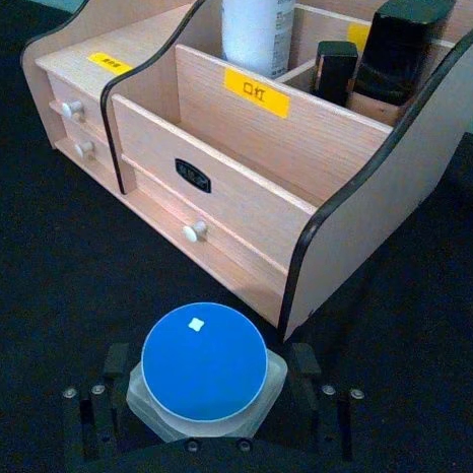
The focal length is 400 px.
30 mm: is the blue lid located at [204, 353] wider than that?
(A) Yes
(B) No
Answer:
A
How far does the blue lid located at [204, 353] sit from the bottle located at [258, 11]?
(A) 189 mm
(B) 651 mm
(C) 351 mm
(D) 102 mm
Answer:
A
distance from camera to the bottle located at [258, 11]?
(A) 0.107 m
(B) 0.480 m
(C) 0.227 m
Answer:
C
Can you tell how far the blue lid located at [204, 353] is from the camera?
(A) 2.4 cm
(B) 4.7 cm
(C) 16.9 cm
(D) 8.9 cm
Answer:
C
